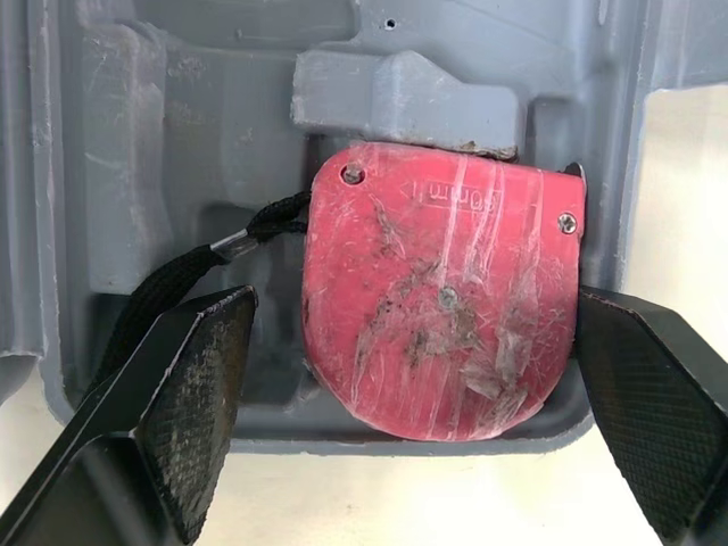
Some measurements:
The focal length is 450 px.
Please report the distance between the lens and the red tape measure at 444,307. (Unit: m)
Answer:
About 0.085 m.
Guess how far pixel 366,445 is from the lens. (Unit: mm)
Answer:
About 95 mm.
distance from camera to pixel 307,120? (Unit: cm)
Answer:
About 8.9 cm.
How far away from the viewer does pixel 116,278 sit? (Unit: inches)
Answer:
About 3.3 in.
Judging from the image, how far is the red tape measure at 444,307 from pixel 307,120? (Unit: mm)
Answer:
About 46 mm.
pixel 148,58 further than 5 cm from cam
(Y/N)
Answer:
Y.
